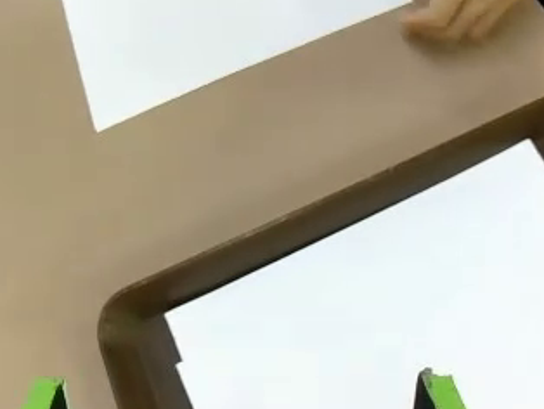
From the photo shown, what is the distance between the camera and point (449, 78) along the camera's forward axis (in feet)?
1.579

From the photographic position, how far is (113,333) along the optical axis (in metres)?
0.420

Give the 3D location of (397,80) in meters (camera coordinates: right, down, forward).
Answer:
(0.101, -0.099, 0.487)

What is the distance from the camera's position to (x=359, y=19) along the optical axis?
51.7 centimetres

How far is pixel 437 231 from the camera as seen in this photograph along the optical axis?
430 millimetres

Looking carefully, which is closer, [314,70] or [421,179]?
[421,179]

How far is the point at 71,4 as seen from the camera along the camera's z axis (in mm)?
584

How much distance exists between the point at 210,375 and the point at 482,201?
22.6 centimetres

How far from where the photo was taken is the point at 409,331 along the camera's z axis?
1.329 feet

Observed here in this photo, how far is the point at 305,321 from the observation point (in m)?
0.419

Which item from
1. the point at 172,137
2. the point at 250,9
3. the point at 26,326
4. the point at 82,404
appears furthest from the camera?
the point at 250,9

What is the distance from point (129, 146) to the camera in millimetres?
504

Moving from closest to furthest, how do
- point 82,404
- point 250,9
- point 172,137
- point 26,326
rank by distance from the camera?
1. point 82,404
2. point 26,326
3. point 172,137
4. point 250,9

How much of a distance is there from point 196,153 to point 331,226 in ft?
0.418

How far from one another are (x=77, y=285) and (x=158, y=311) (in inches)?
2.96

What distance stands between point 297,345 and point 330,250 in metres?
0.071

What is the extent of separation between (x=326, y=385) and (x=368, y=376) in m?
0.028

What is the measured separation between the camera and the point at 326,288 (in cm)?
42.7

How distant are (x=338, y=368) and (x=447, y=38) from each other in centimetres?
27.6

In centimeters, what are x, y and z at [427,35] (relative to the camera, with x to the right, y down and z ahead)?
(12.8, -13.7, 48.9)

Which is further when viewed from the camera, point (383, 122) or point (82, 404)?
point (383, 122)

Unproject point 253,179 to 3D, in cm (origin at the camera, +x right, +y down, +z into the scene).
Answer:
(-1.4, -1.9, 47.3)
